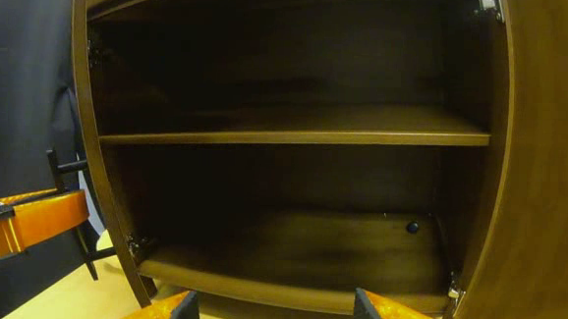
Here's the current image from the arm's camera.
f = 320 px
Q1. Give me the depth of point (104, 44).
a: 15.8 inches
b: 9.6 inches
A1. a

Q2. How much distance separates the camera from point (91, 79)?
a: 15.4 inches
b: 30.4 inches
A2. a

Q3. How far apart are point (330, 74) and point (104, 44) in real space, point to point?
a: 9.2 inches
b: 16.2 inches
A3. b

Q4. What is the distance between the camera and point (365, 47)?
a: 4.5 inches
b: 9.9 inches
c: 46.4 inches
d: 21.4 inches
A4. d

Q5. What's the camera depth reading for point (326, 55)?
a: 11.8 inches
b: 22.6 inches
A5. b

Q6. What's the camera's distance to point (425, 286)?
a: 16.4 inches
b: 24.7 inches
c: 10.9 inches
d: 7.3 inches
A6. a

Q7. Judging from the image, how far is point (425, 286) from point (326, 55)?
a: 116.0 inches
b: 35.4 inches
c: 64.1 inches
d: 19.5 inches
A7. d

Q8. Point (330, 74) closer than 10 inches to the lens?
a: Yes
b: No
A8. b

